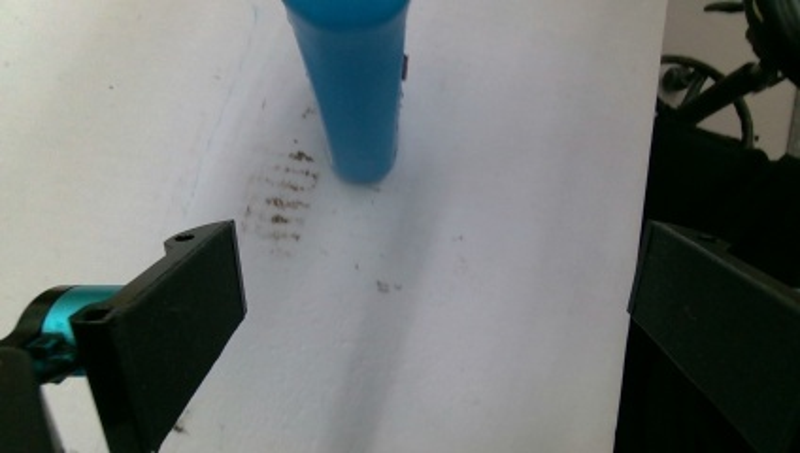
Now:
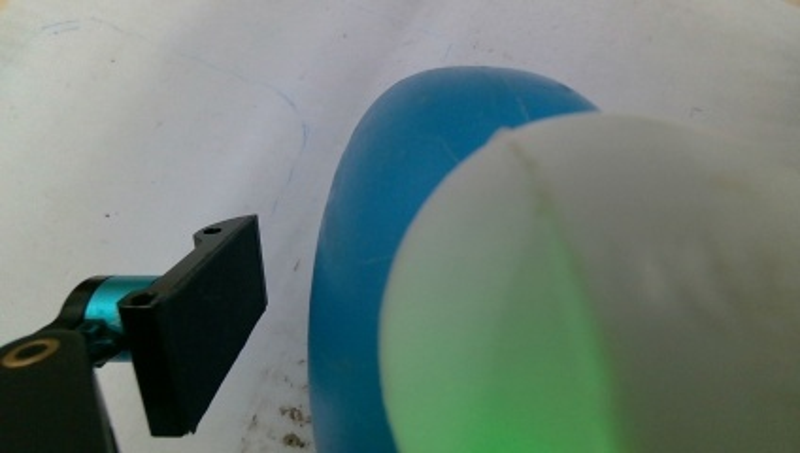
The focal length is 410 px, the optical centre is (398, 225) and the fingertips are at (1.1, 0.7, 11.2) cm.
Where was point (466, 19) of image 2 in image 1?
out of view
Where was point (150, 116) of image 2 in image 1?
[130, 12]
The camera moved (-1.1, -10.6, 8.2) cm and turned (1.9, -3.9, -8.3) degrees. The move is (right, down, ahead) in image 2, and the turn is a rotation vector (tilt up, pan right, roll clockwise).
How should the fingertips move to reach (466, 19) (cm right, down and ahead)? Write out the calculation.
Same point in image 1: out of view, so can't triangulate
Depth: about 25.2 cm
Right of the camera: about 4.3 cm
Down from the camera: about -12.8 cm
Offset = (right, down, depth) - fingertips = (4.3, -12.8, 25.2) - (1.1, 0.7, 11.2) = (3.2, -13.5, 14.0) cm
Between the fingers? no
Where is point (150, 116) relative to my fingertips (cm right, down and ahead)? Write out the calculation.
Same point in image 1: (130, 12)
Lens distortion: small
With the camera's turn undone = (130, 12) rotated by (-1.9, 3.9, 8.3) degrees = (202, 4)
Shift in y = 4 - 116 = -112 px
Pixels from centre = 4 - 225 = -221 px
Depth = (focal length * move down - pixels from centre * move ahead) / shift = (410 * (-10.6) - (-221) * 8.2) / (-112) = (-4346 - (-1812.2)) / (-112) = -2533.8 / (-112) = 22.6 cm
Right of the camera: about -13.8 cm
Down from the camera: about -6.1 cm
Offset = (right, down, depth) - fingertips = (-13.8, -6.1, 22.6) - (1.1, 0.7, 11.2) = (-14.9, -6.8, 11.4) cm
Between the fingers? no
